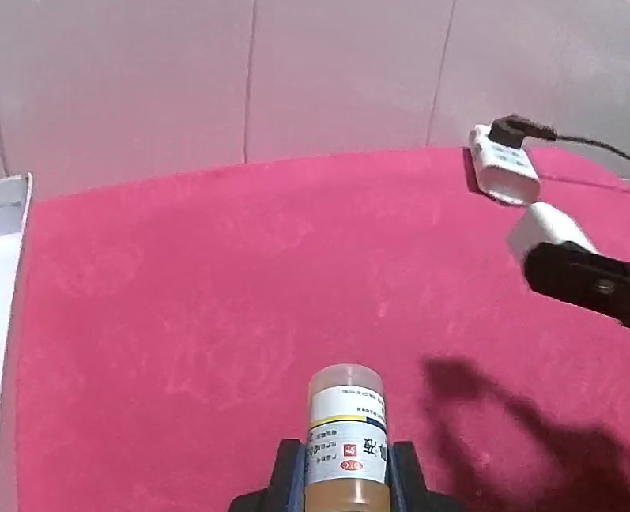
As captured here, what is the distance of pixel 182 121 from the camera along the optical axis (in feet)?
1.198

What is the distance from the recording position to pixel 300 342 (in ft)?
0.763

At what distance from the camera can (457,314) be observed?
26.3cm

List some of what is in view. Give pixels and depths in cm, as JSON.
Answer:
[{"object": "red tablecloth", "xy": [208, 299], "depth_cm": 25.4}, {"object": "charger", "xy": [548, 228], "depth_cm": 16.9}]

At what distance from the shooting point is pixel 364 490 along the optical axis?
0.315 feet

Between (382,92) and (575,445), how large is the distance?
34.7 cm

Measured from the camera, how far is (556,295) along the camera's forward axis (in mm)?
155

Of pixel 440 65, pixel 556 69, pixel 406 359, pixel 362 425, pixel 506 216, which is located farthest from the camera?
pixel 556 69

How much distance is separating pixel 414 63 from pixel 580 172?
0.240 meters

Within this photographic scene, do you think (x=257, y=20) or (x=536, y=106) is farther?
(x=536, y=106)

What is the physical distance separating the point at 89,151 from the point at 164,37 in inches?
3.97

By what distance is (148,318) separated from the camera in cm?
23.8

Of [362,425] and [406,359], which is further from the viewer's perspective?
[406,359]

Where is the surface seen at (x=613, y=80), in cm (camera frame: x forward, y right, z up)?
(57.8, 41.8, 27.4)

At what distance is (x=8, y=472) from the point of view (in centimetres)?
13.8

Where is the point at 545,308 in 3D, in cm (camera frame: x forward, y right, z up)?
(27.8, 14.3, -2.9)

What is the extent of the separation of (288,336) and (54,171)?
23.5 centimetres

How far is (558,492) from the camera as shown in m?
0.168
